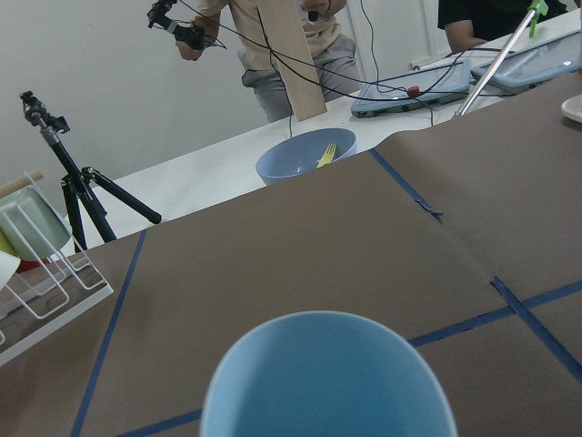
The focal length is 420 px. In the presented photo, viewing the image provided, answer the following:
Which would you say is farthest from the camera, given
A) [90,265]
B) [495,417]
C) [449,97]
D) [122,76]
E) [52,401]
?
[122,76]

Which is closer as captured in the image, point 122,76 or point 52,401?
point 52,401

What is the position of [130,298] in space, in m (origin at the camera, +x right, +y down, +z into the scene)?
(-0.206, 0.099, 0.543)

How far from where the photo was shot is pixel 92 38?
217.7 cm

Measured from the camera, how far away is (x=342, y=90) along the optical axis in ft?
4.893

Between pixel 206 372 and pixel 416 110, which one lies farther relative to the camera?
pixel 416 110

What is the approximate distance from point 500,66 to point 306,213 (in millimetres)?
754

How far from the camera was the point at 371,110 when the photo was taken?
1.088m

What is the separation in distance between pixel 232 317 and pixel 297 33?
937 mm

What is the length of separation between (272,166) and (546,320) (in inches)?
23.24

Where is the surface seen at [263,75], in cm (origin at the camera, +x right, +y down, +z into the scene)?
(-10.2, -53.0, 153.8)

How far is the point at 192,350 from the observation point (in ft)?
1.395

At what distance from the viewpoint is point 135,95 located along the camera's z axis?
2.345 metres

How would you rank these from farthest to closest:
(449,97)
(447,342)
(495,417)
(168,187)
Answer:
(168,187) → (449,97) → (447,342) → (495,417)

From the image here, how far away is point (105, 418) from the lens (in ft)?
1.263

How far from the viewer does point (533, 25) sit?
1.206m

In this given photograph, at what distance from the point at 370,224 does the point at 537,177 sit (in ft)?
0.650

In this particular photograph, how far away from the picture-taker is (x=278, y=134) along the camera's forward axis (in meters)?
1.218

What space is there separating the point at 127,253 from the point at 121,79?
1955 mm

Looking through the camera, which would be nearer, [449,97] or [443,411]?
[443,411]

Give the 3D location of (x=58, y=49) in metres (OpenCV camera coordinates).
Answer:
(-1.200, -0.883, 2.172)

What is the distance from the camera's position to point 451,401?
29.8 centimetres

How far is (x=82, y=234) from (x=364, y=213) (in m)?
0.637
